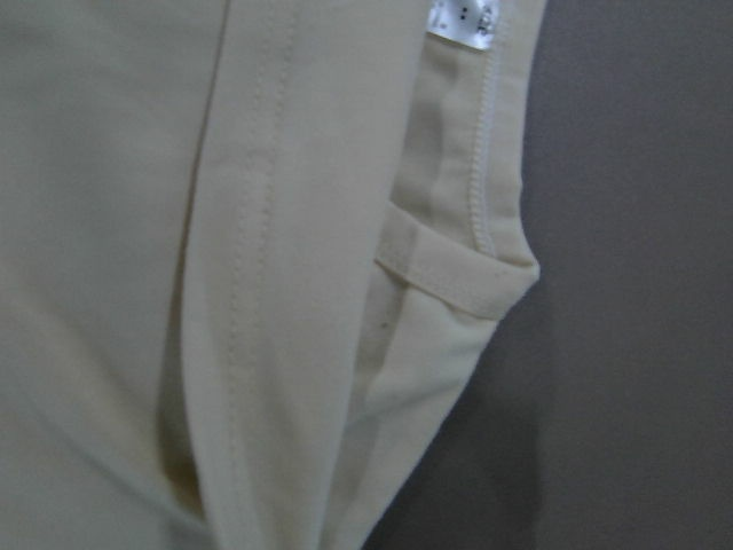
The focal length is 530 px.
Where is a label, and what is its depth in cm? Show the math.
Location: (466, 23)
Edges: (427, 25), (496, 25)
Size in the image = 496 - 427 = 69 px
Actual size ≈ 2.4 cm
Depth = focal length · actual size / size in the image = 530 · 2.4 / 69 = 18.4 cm
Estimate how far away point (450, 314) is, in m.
0.161
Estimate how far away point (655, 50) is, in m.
0.191
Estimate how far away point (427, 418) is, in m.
0.159
